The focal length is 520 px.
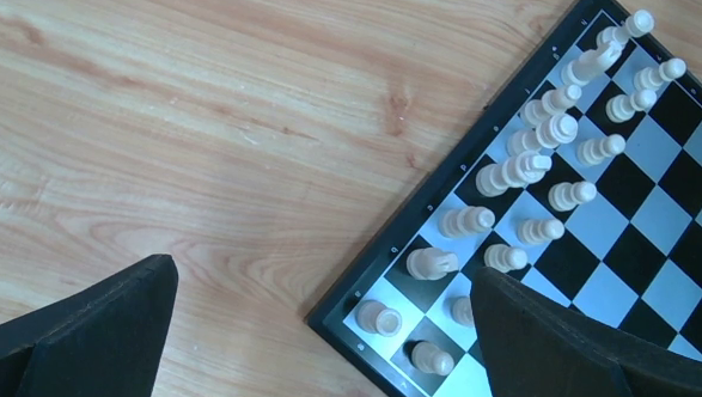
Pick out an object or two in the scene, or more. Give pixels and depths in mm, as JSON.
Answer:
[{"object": "wooden table", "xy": [108, 97], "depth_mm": 277}]

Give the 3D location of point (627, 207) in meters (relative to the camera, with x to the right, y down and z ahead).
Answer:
(0.165, 0.006, 0.317)

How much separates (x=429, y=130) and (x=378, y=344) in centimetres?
13.0

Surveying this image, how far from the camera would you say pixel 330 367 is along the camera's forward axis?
28.3cm

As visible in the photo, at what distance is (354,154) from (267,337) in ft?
0.377

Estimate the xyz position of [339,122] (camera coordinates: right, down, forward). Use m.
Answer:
(-0.008, -0.044, 0.304)

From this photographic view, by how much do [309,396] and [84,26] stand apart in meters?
0.240

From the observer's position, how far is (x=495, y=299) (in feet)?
0.424

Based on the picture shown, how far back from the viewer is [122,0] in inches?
11.27

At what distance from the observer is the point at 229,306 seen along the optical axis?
276 millimetres

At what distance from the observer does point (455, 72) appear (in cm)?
32.4

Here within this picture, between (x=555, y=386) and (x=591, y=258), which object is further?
(x=591, y=258)

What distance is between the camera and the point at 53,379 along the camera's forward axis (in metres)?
0.081

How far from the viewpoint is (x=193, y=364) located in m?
0.268

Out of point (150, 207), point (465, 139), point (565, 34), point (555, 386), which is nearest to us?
point (555, 386)

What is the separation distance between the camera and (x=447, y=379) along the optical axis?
0.919ft

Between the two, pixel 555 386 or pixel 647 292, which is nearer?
pixel 555 386

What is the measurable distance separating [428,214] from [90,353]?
219 millimetres
